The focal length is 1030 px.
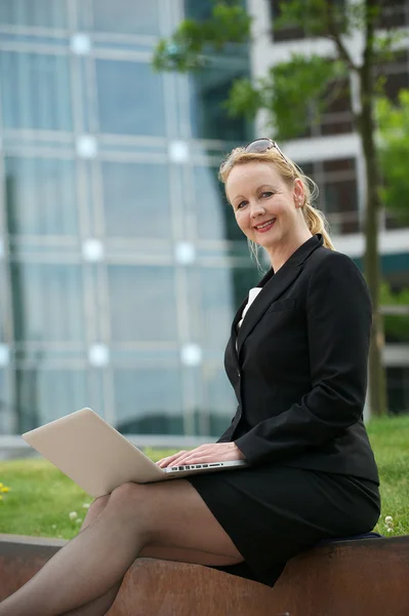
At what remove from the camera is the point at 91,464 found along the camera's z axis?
10.4 ft

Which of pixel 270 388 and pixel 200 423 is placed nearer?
pixel 270 388

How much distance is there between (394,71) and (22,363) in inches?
542

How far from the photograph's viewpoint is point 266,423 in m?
3.17

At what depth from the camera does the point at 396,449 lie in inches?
267

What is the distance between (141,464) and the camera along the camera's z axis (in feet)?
10.0

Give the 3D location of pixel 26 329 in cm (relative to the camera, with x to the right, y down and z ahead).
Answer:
(-333, 39, 1931)

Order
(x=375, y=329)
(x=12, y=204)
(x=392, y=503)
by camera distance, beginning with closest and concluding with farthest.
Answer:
1. (x=392, y=503)
2. (x=375, y=329)
3. (x=12, y=204)

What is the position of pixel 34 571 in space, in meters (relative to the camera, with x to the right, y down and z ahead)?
(-0.65, 1.01, 3.97)

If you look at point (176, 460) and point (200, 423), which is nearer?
point (176, 460)

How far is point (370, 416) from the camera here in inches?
403

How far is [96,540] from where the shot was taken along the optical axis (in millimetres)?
2986

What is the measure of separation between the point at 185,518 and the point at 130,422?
54.5ft

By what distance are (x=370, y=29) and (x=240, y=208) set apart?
9.09 meters

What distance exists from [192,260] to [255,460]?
17.4 m

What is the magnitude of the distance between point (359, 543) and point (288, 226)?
1075mm

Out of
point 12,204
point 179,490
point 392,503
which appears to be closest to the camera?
point 179,490

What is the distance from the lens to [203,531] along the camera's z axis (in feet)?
10.2

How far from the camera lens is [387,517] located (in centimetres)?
462

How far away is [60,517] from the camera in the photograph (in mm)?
6207

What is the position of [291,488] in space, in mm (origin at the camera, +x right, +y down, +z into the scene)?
(260, 536, 3086)

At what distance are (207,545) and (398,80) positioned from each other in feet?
83.9
